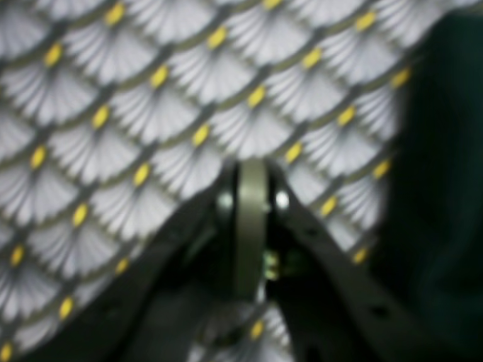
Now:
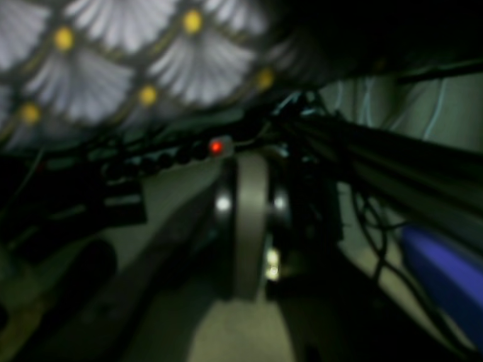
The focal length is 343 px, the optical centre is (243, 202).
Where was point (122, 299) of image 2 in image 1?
on the gripper
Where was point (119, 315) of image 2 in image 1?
on the gripper
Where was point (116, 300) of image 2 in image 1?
on the gripper
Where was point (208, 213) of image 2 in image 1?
on the gripper
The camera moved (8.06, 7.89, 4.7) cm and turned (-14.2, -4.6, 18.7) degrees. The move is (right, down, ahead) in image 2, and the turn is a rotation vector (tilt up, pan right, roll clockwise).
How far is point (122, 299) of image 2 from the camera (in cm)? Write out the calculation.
In image 1: it moves with the camera, so can't triangulate
Depth ≈ 6.5 cm
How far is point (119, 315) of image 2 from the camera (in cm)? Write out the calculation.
In image 1: it moves with the camera, so can't triangulate
Depth ≈ 6.2 cm
